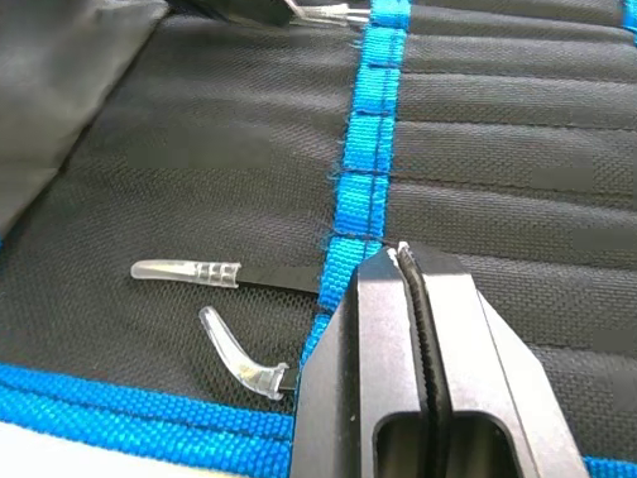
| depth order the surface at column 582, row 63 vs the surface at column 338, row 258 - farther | the surface at column 582, row 63 |
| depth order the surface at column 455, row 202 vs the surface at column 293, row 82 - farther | the surface at column 293, row 82 |
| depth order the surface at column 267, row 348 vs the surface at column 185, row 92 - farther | the surface at column 185, row 92 |
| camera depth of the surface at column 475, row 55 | 16.3 cm |
